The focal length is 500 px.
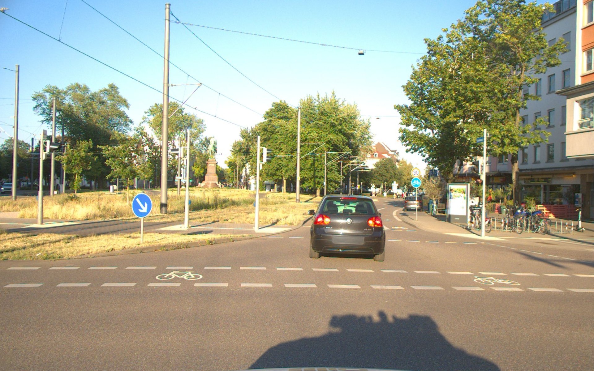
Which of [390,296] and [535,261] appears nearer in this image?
[390,296]

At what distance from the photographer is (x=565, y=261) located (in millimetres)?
12602

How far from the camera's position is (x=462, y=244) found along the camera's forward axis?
16.8 meters

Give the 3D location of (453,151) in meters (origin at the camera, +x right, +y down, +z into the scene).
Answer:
(12.20, -2.35, 40.25)

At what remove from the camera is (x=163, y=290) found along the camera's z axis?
727cm

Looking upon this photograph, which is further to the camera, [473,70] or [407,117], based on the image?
[407,117]

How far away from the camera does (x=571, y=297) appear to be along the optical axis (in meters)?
7.64

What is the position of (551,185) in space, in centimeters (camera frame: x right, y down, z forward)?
(2497, 32, 4993)

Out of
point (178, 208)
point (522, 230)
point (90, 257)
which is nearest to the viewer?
point (90, 257)

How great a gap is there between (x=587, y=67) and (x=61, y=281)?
3309 cm

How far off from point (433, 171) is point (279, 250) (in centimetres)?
3597

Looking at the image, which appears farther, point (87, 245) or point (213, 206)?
point (213, 206)

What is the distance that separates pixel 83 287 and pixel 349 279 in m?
4.27

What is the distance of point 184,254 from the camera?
1136 cm

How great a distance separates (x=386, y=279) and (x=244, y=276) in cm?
249

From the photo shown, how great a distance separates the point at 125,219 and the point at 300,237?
991 cm

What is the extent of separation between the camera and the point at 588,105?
101 feet

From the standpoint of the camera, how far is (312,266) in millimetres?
10091

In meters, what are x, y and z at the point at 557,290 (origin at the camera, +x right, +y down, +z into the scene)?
(4.22, 1.71, 8.24)

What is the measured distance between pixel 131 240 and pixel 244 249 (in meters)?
3.36

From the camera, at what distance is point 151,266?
376 inches

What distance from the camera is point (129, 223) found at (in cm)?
1992

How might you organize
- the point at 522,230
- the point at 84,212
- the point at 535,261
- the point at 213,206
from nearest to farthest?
1. the point at 535,261
2. the point at 84,212
3. the point at 522,230
4. the point at 213,206
